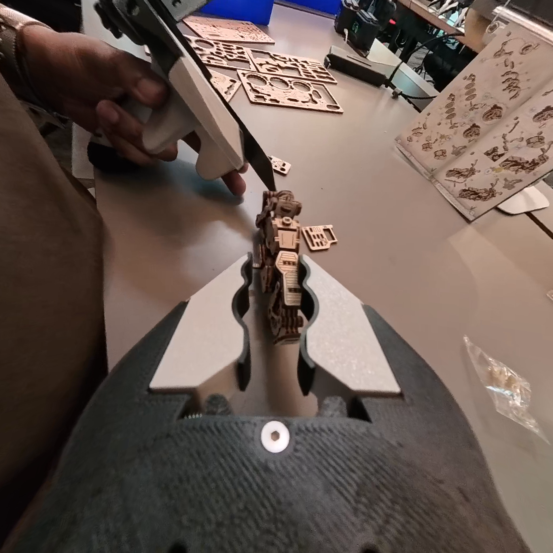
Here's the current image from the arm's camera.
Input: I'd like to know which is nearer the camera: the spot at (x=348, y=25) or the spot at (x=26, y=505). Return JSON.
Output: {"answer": "spot at (x=26, y=505)"}
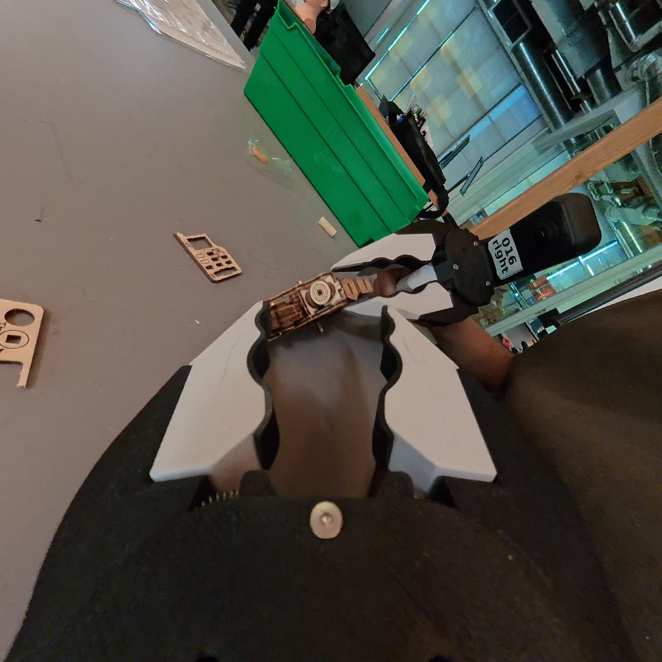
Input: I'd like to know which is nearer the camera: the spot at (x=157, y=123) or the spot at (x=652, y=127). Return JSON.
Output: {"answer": "spot at (x=157, y=123)"}
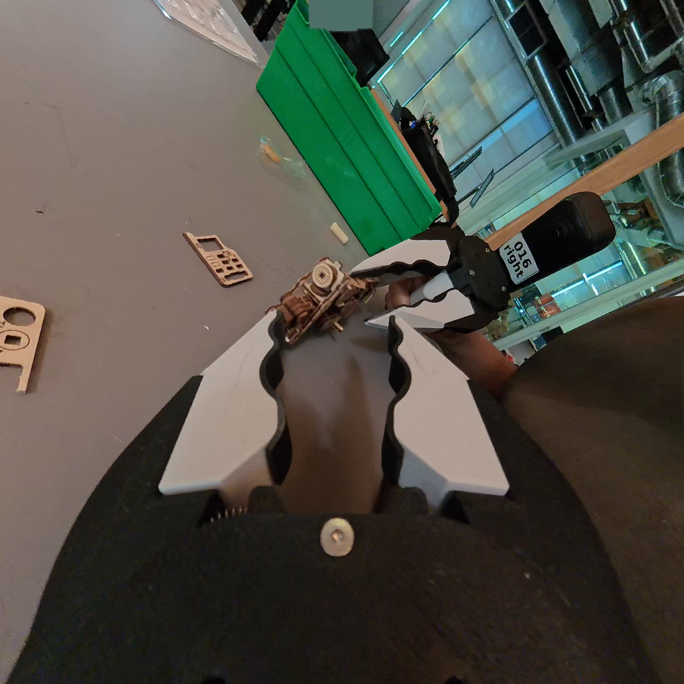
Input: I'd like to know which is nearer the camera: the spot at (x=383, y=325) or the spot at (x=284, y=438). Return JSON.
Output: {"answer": "spot at (x=284, y=438)"}
